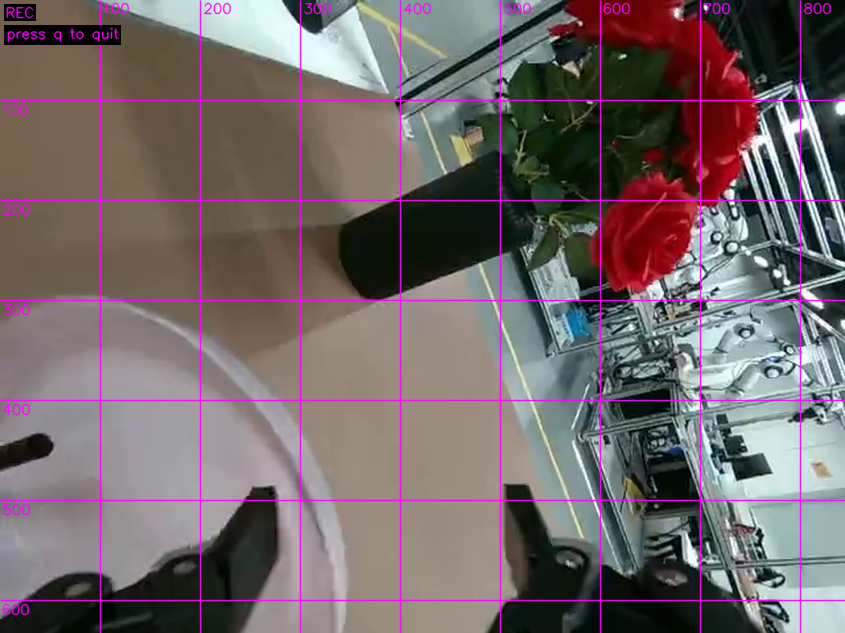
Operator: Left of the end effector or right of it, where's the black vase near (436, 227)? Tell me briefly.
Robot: Confirmed: right.
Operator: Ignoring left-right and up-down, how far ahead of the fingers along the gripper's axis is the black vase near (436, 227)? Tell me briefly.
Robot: I'd say 14.0 in.
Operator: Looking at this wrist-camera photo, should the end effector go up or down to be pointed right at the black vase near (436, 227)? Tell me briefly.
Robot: Shift up.
